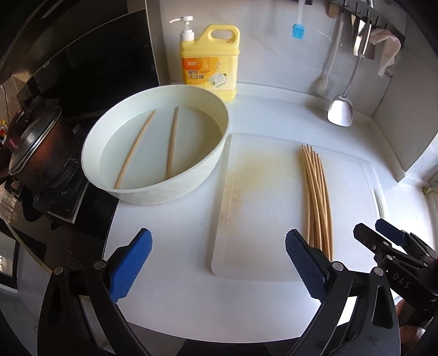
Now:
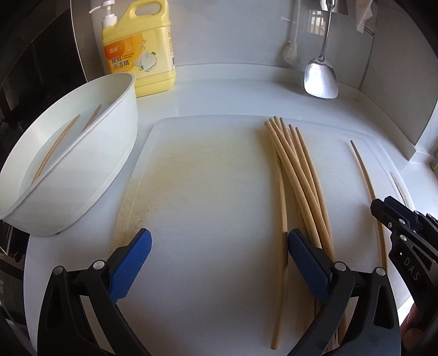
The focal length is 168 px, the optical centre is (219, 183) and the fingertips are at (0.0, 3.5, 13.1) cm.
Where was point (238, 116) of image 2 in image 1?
[284, 140]
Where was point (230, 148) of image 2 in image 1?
[281, 163]
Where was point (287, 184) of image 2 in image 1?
[310, 197]
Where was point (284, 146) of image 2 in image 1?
[310, 168]
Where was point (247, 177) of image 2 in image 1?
[288, 187]
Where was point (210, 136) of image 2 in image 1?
[269, 153]
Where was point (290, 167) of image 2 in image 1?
[312, 185]
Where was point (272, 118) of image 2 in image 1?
[305, 145]
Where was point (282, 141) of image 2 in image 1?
[309, 163]
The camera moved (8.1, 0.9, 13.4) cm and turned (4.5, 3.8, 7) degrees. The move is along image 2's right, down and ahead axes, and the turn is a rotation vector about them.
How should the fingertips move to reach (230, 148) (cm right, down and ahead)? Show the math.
Match in image 1: (281, 163)
Lens distortion: too large to triangulate
Depth by eye ≈ 17.2 cm
Right of the camera = (x − centre x) × depth / focal length = (230 − 219) × 17.2 / 168 = 1.1 cm
Down from the camera = (y − centre y) × depth / focal length = (148 − 183) × 17.2 / 168 = -3.6 cm
Offset = (right, down, depth) − fingertips = (1.1, -3.6, 17.2) − (0.0, 3.5, 13.1) = (1.1, -7.1, 4.1) cm
Between the fingers? no
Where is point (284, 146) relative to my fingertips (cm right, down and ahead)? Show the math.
Match in image 1: (310, 168)
Lens distortion: too large to triangulate
Depth by eye ≈ 15.8 cm
Right of the camera ≈ 6.5 cm
Down from the camera ≈ -3.7 cm
Offset = (right, down, depth) − fingertips = (6.5, -3.7, 15.8) − (0.0, 3.5, 13.1) = (6.5, -7.2, 2.7) cm
Between the fingers? no
